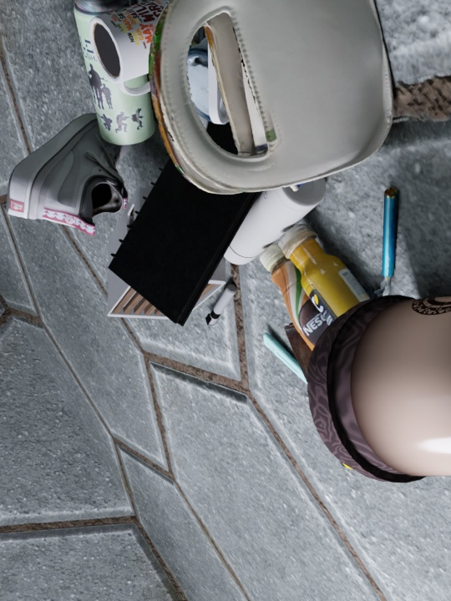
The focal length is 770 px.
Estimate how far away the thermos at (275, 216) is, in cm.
88.4
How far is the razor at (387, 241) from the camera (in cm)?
75.7
